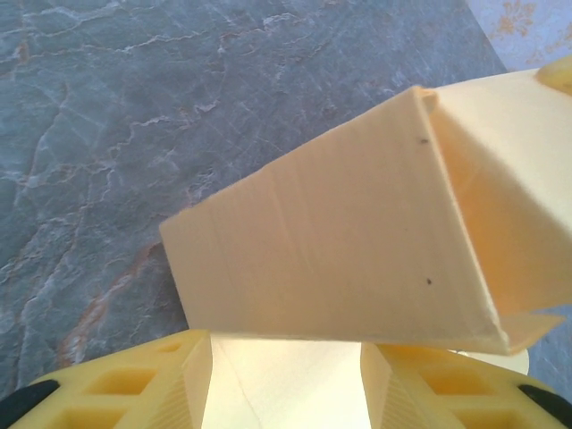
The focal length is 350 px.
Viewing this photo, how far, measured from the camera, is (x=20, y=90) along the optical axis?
12.9cm

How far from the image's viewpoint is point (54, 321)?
0.11 m

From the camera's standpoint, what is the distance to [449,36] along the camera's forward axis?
0.43m

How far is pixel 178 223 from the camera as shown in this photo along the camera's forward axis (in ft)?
0.39

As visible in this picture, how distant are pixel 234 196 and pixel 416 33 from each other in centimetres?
37.6

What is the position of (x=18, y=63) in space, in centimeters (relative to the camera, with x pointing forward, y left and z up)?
(13.2, 10.0, 5.7)

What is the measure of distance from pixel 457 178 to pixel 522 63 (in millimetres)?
630

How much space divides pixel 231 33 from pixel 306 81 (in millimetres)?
55

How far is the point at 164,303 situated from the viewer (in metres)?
0.13

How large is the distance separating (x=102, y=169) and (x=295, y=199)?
0.312 feet

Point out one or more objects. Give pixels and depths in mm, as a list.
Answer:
- paper box [331, 259]: 72 mm
- counter [108, 117]: 145 mm

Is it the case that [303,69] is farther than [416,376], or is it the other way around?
[303,69]

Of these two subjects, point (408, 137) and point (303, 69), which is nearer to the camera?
point (408, 137)

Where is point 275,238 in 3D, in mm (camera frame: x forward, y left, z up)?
(83, 1, -5)

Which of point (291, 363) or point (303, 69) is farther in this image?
point (303, 69)

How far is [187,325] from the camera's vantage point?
0.440 ft

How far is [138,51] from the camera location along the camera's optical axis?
16.4cm

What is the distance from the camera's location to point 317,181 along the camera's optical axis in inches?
2.81
